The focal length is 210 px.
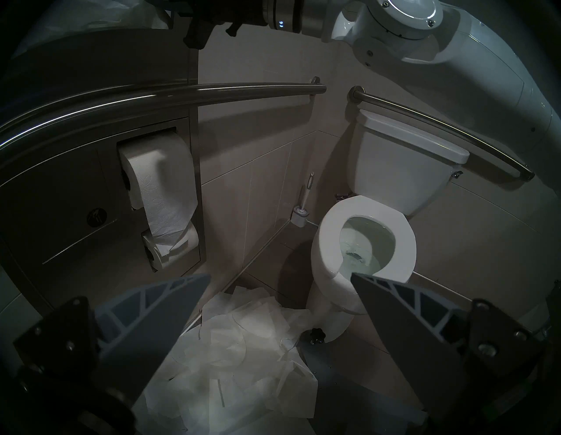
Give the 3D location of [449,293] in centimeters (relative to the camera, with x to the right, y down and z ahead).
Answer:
(107.3, 47.9, 119.7)

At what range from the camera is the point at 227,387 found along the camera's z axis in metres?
0.617

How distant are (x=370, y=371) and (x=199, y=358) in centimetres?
68.4

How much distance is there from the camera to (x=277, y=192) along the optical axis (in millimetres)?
1047

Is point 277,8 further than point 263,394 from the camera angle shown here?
No

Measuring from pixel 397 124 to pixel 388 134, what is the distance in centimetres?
7.4

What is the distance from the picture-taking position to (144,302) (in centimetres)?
7.2

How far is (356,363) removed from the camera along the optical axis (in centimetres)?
82.3

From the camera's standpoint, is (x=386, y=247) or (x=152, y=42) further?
(x=386, y=247)

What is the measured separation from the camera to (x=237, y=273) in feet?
3.489

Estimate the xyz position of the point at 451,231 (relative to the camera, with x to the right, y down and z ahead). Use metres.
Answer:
(0.927, 0.073, 1.041)

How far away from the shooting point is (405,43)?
6.60 inches

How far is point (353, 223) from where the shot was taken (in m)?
0.909

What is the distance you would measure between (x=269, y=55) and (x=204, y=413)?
107.6 centimetres

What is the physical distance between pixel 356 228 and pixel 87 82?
96.7 centimetres

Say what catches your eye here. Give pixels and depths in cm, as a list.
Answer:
- brush [302,209]: 140.2 cm
- toilet [364,239]: 94.3 cm

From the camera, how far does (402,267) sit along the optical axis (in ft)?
2.145

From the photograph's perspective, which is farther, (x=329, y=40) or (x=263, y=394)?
(x=263, y=394)
